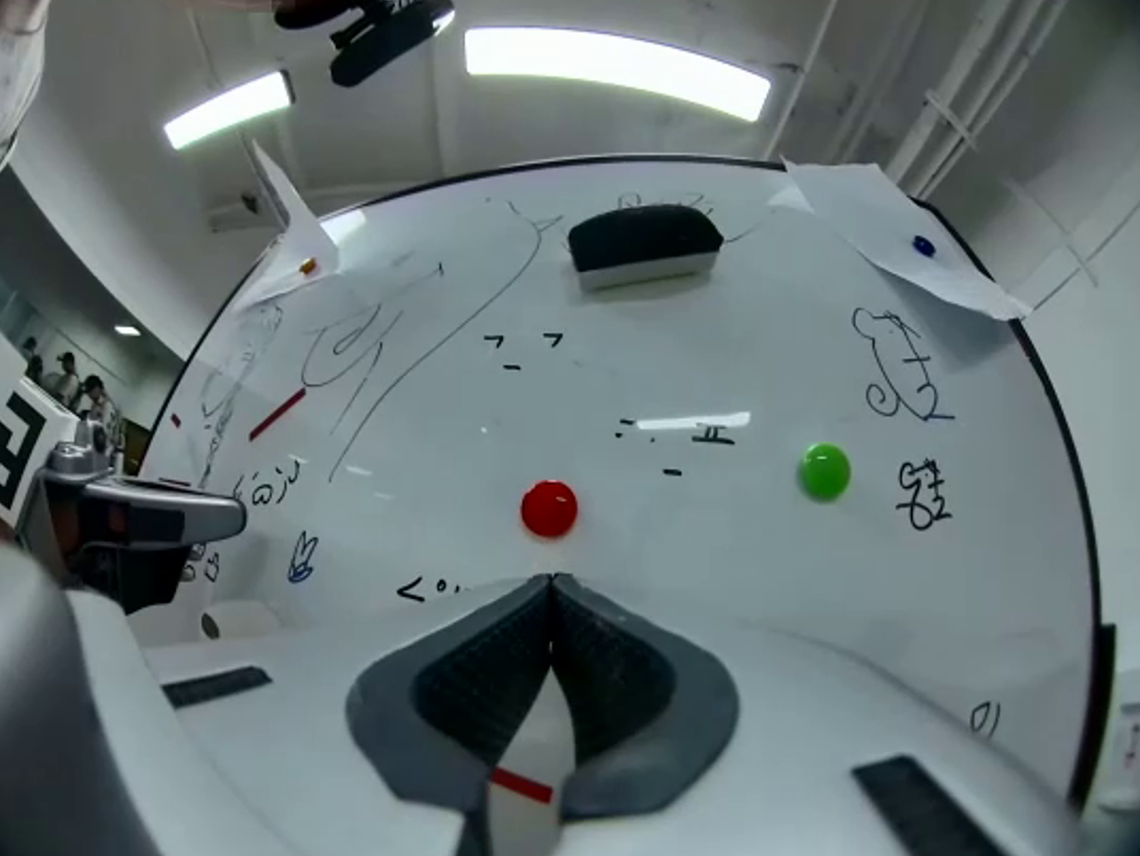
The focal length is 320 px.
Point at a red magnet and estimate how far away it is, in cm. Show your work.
Position in the image: (550, 504)
Edges: (521, 508), (576, 508)
Span in pixels = 576 - 521 = 55 px
Real span ≈ 3.0 cm
Distance = focal length · real span / span in pixels = 320 · 3.0 / 55 = 17.5 cm
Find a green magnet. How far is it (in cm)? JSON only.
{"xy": [824, 470], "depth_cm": 14.4}
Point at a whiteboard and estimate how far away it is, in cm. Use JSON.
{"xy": [381, 411], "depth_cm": 22.3}
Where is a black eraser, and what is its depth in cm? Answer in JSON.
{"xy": [654, 241], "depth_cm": 21.6}
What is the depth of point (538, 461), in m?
0.183
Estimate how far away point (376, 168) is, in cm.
195.2
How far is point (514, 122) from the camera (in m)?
1.629
